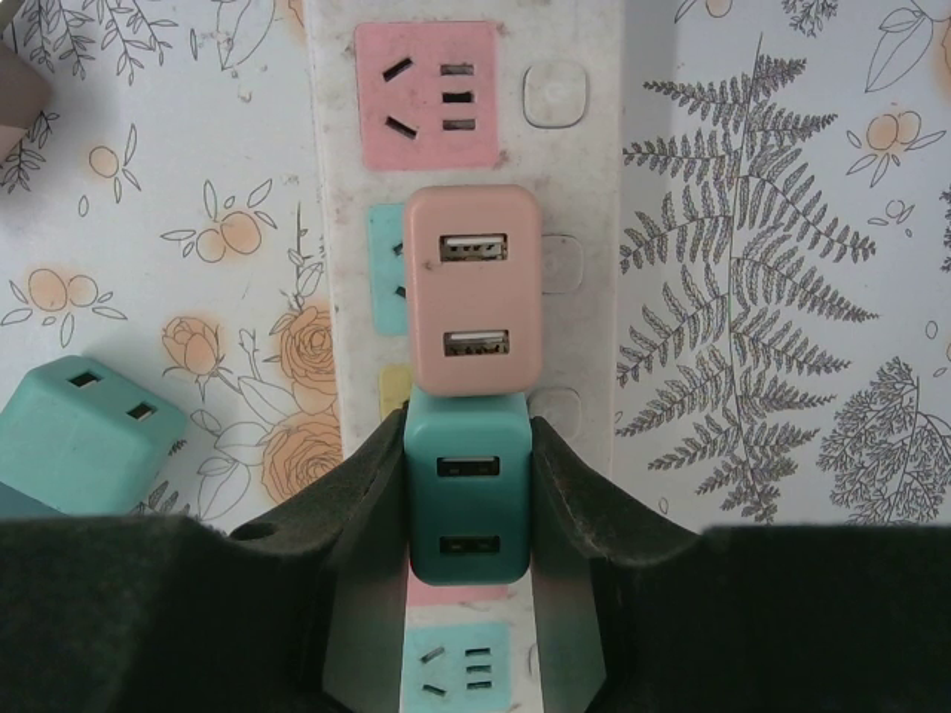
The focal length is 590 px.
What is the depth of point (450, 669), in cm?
18.2
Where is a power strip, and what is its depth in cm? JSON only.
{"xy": [497, 92], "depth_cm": 14.3}
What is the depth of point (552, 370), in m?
0.161
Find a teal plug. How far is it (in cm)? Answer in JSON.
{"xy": [467, 446], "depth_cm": 11.5}
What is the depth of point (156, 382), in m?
0.184
